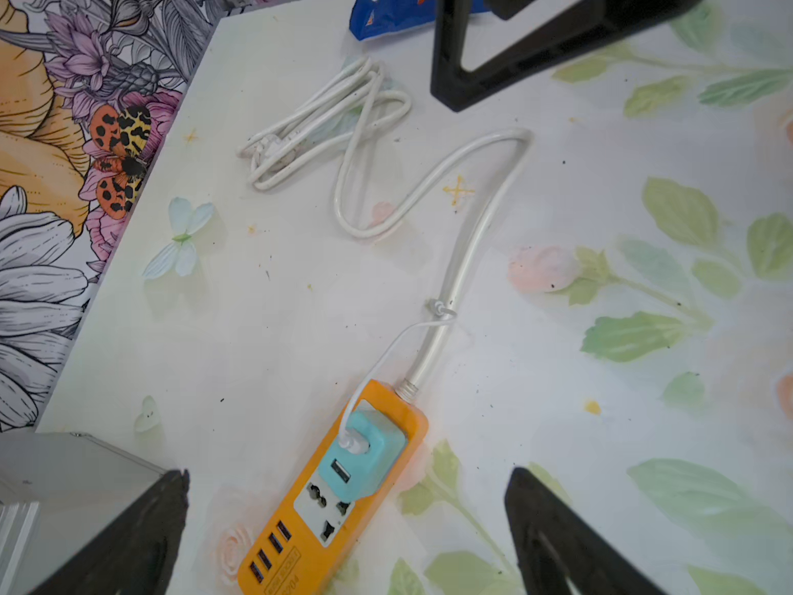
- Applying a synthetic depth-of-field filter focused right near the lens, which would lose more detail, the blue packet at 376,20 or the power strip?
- The blue packet
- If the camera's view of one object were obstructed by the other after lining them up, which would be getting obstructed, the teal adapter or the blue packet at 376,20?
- The blue packet
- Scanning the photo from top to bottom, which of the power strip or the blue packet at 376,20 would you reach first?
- The blue packet
